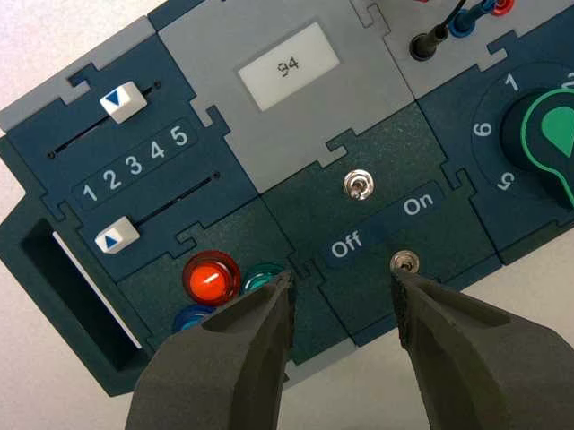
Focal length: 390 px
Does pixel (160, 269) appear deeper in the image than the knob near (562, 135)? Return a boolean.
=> True
